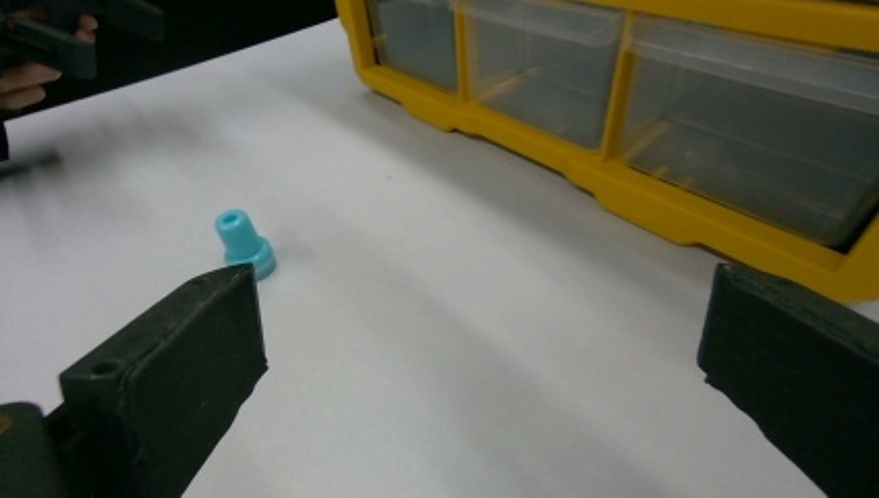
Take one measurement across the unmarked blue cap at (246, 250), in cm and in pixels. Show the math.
True size ≈ 3.9 cm
Endpoints: (228, 213), (260, 278)
Apparent size = sqrt((260 - 228)^2 + (278 - 213)^2) = 72 px
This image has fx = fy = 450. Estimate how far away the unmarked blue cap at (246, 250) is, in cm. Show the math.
Depth = focal length * true size / apparent size = 450 * 3.9 / 72 = 24.4 cm
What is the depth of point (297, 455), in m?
0.18
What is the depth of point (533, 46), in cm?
26.5
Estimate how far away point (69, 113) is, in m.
0.45
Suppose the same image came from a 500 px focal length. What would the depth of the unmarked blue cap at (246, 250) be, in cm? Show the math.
Depth = focal length * true size / apparent size = 500 * 3.9 / 72 = 27.1 cm
